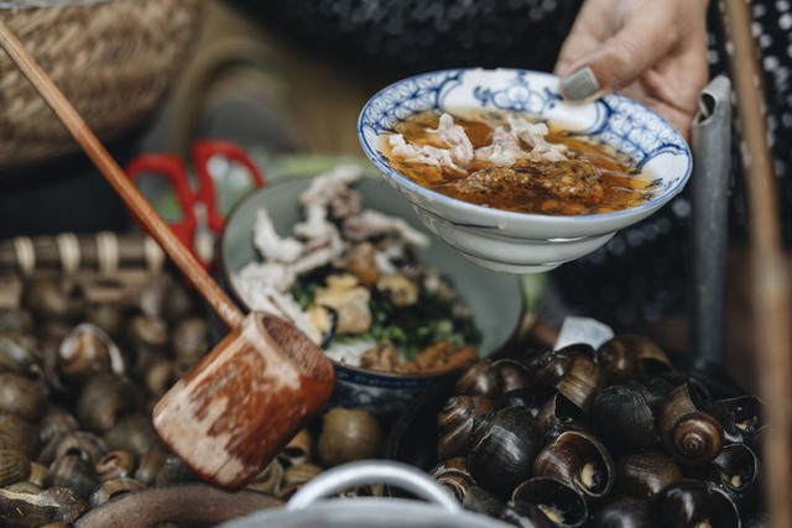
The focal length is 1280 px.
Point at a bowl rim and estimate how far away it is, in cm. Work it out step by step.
Pixel: (499, 213)
Edges: (360, 144), (682, 186)
Span in the image = √((682 − 360)² + (186 − 144)²) = 325 px
True span ≈ 14.0 cm
Distance from the camera = focal length × true span ÷ span in the image = 1280 × 14.0 ÷ 325 = 55.1 cm
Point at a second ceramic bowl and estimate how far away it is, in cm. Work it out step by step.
Pixel: (438, 255)
Edges: (233, 210), (503, 346)
Span in the image = √((503 − 233)² + (346 − 210)²) = 302 px
True span ≈ 18.6 cm
Distance from the camera = focal length × true span ÷ span in the image = 1280 × 18.6 ÷ 302 = 78.8 cm
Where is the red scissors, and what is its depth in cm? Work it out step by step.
Pixel: (198, 195)
Edges: (144, 195), (265, 181)
Span in the image = √((265 − 144)² + (195 − 181)²) = 122 px
True span ≈ 8.6 cm
Distance from the camera = focal length × true span ÷ span in the image = 1280 × 8.6 ÷ 122 = 90.2 cm
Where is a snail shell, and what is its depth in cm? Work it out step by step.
Pixel: (504, 450)
Edges: (488, 490), (522, 407)
Span in the image = √((522 − 488)² + (490 − 407)²) = 90 px
True span ≈ 4.0 cm
Distance from the camera = focal length × true span ÷ span in the image = 1280 × 4.0 ÷ 90 = 56.9 cm
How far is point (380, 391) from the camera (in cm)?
67.2
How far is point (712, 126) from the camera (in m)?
0.630
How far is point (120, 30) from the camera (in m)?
0.827
